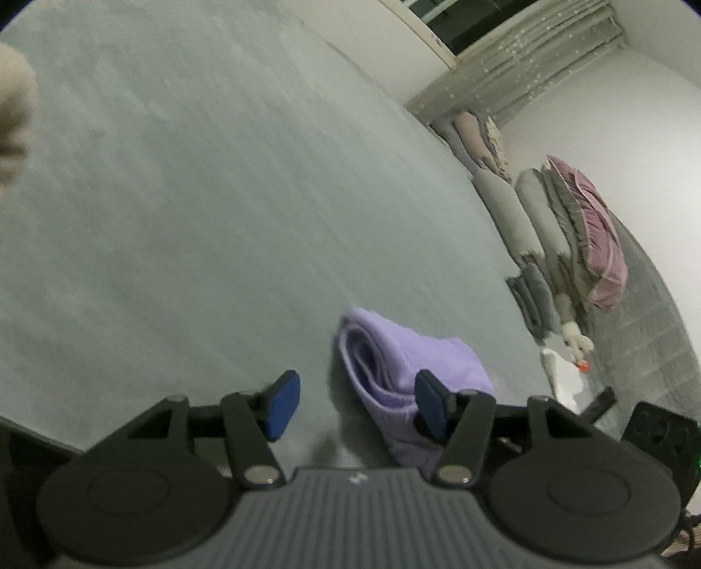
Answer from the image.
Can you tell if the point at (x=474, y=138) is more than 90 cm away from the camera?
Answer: yes
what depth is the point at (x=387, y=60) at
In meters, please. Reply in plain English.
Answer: From the viewpoint of this photo, the point at (x=387, y=60) is 1.997 m away.
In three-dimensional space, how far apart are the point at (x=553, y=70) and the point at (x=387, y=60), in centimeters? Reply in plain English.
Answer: The distance from the point at (x=553, y=70) to the point at (x=387, y=60) is 146.4 cm.
